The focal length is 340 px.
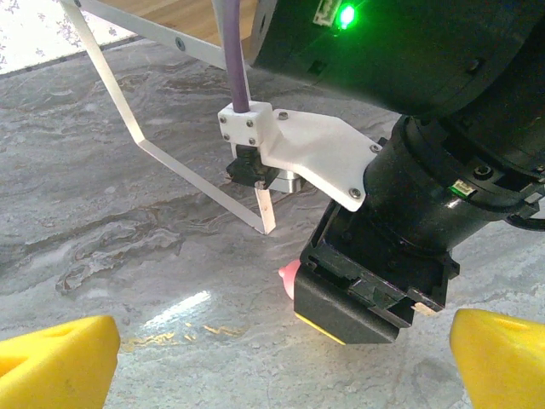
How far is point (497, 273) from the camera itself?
251 millimetres

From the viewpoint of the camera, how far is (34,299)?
263 millimetres

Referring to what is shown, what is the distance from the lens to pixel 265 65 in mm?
87

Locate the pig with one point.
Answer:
(289, 273)

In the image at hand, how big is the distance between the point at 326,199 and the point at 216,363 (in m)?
0.165

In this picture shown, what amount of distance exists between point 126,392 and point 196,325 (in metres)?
0.059

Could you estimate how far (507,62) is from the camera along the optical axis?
3.28 inches

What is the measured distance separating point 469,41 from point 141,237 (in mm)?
281

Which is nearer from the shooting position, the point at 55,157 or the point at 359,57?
the point at 359,57

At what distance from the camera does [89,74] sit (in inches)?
19.64

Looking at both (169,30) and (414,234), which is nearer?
(414,234)

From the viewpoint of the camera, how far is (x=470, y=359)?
0.084 metres

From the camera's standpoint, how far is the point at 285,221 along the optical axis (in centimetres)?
29.7

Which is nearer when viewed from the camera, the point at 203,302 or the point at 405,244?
the point at 405,244

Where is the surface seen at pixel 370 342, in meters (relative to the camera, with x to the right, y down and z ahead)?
(0.050, 0.073, 0.177)

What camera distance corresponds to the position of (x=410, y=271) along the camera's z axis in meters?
0.146

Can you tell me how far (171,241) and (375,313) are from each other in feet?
0.621

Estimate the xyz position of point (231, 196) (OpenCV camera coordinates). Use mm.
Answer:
(-43, -8, 320)
